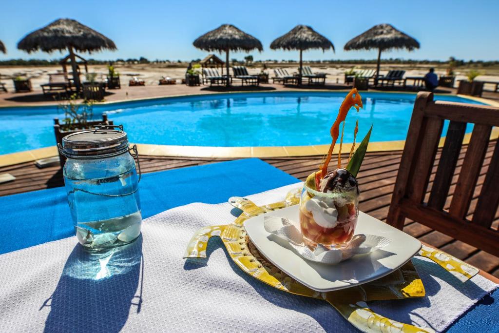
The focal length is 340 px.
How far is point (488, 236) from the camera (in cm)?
61.6
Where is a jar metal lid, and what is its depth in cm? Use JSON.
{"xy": [95, 143], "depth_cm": 44.6}
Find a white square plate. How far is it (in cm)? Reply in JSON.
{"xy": [341, 269], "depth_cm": 41.4}
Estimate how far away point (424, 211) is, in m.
0.711
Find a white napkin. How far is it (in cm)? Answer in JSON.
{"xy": [321, 251], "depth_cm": 41.6}
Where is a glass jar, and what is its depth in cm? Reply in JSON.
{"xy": [102, 187], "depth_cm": 49.8}
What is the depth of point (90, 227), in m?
0.498
